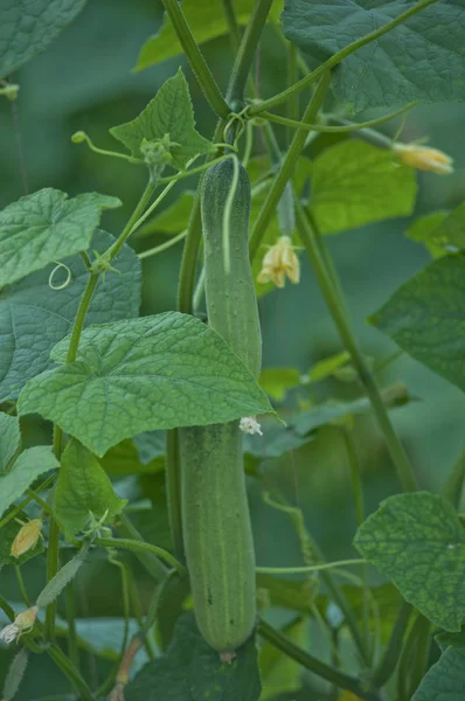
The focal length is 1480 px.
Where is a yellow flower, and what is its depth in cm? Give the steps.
Pixel: (424, 158)
Edges: (393, 147), (452, 167)
Size in the image = sqrt((452 - 393)^2 + (167 - 147)^2) = 62 px
Actual size: about 4.4 cm
Distance = focal length * actual size / size in the image = 1480 * 4.4 / 62 = 105.0 cm
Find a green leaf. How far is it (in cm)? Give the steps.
Pixel: (144, 382)
Edges: (20, 396), (247, 370)
Size in the image = sqrt((247 - 20)^2 + (396 - 370)^2) = 228 px
Actual size: about 11.6 cm
Distance = focal length * actual size / size in the image = 1480 * 11.6 / 228 = 75.3 cm
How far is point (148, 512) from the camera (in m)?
1.038
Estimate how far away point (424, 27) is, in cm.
85.4
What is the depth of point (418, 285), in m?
0.989
